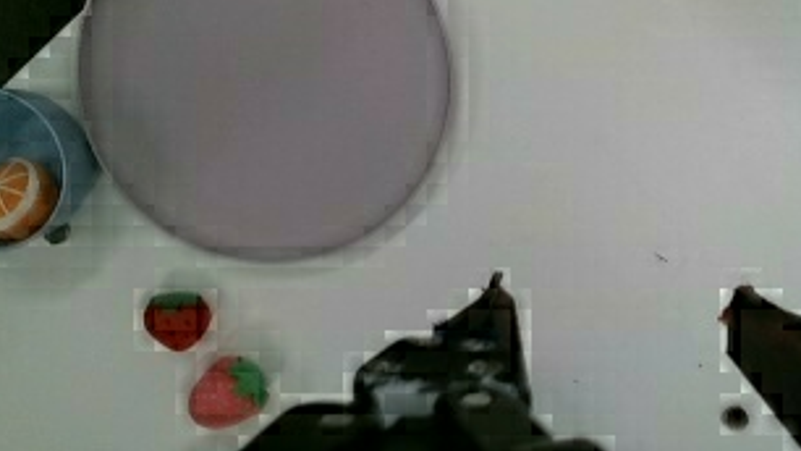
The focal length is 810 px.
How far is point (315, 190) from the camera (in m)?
0.551
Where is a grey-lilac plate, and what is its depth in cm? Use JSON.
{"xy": [263, 72], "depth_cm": 55.5}
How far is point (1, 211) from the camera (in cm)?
51.9
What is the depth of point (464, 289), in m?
0.559
